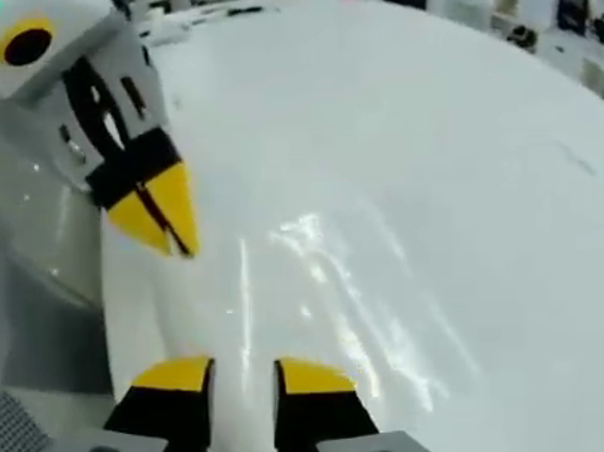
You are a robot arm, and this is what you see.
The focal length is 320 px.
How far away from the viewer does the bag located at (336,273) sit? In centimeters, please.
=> 21.7 cm or so.
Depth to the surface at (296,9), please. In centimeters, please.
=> It's 96.6 cm away.
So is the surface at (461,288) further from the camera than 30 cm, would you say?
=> no
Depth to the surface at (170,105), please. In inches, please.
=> Estimated at 16.0 in.
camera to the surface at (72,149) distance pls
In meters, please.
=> 0.133 m or so.
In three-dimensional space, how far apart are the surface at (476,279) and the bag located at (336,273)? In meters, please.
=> 0.109 m or so.
